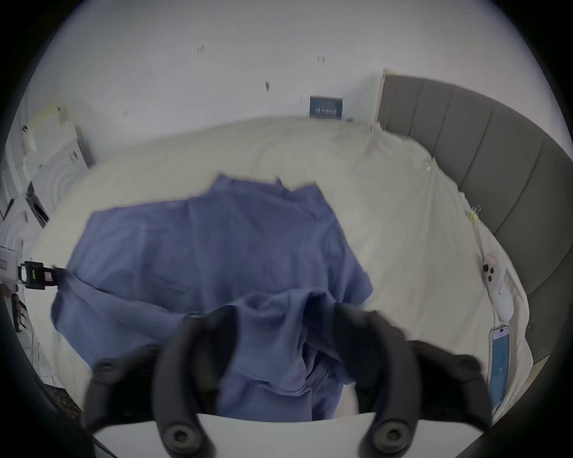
### The surface at (149, 242) or the surface at (186, 296): which one is nearer the camera? Reply in plain English.
Of the surface at (149, 242) and the surface at (186, 296), the shallower in depth is the surface at (186, 296).

### How far away does the surface at (387, 296) sit from the point where this was shot? No need to be exact. Reply in plain English.
The surface at (387, 296) is at a depth of 17 cm.

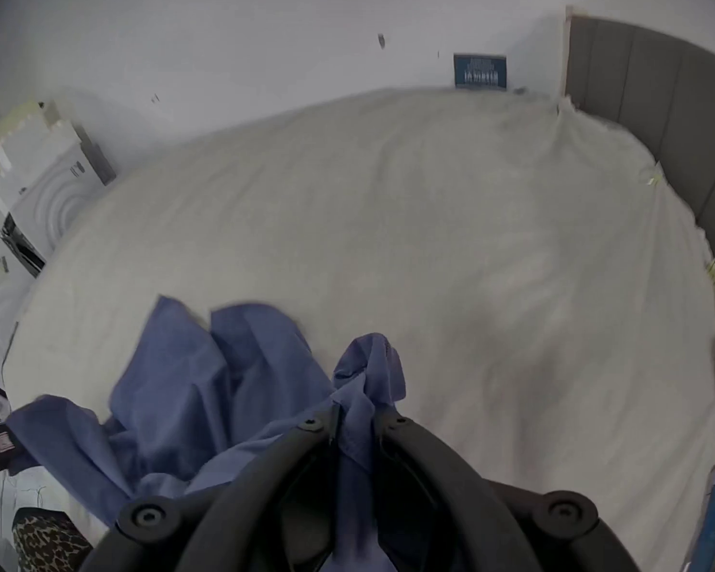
### The surface at (538, 280) or the surface at (310, 260): which one is nearer the camera? Reply in plain English.
Of the surface at (538, 280) and the surface at (310, 260), the shallower in depth is the surface at (538, 280).

### How far away does the surface at (218, 128) sit from the point where this was shot? No need to be exact. Reply in plain English.
The surface at (218, 128) is at a depth of 93 cm.

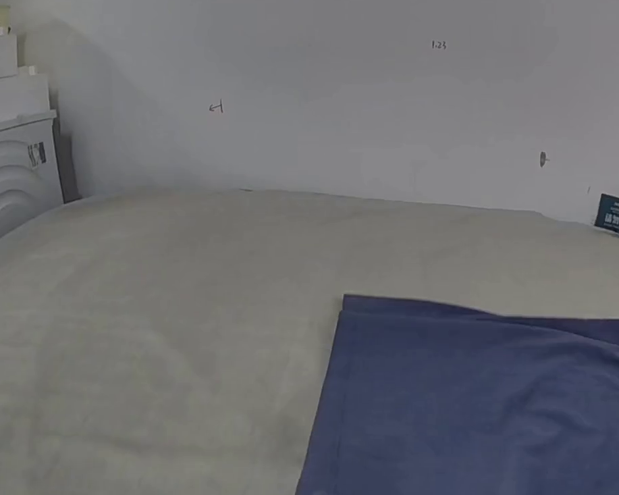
### The surface at (136, 221) or the surface at (615, 187): which one is nearer the camera? Reply in plain English.
Of the surface at (136, 221) and the surface at (615, 187), the shallower in depth is the surface at (136, 221).

### How far away does the surface at (411, 117) sit from the point where this was shot? No need to be exact. Reply in plain English.
The surface at (411, 117) is at a depth of 106 cm.

